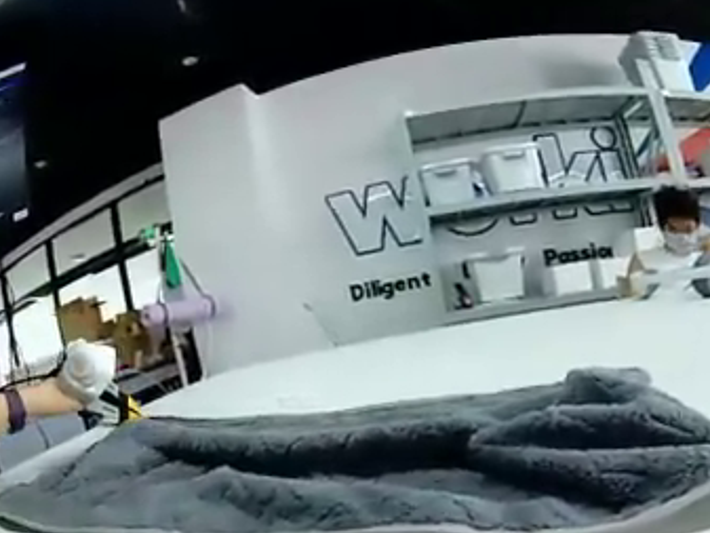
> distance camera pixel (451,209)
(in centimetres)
223.5 centimetres
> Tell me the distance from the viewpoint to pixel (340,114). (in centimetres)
300.7 centimetres
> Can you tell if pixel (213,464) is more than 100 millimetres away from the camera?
Yep
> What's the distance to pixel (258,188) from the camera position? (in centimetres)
286.4 centimetres
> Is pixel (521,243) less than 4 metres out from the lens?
Yep
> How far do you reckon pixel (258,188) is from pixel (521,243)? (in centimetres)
172.2 centimetres
